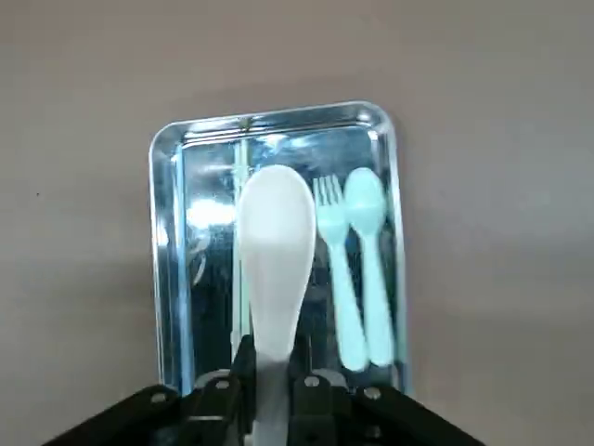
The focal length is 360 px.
farther of point (182, 373) and point (296, 421) - point (182, 373)
distance camera to point (311, 388) - 4 inches
closer one (point (169, 80), point (478, 150)) - point (478, 150)
range point (182, 373) to point (169, 80) - 10 inches
depth to point (26, 225) - 14 inches
point (313, 16) distance to camera - 12 inches
d(point (296, 421), point (478, 150)) - 11 inches
